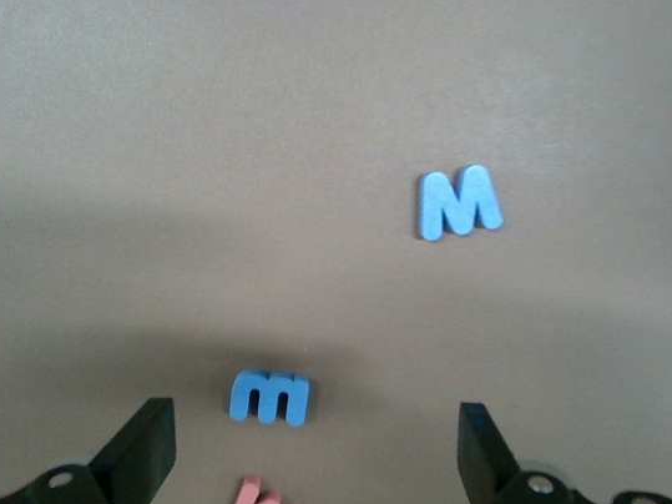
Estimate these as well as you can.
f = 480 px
lens-to-spot at x=526, y=324 distance (metres): 0.245
the spot at x=534, y=185 depth from viewpoint (metres): 0.234
depth of the spot at x=514, y=58 (metres): 0.224
the spot at x=121, y=305 distance to camera (metres): 0.232
estimated depth of the spot at x=185, y=321 (metres): 0.235
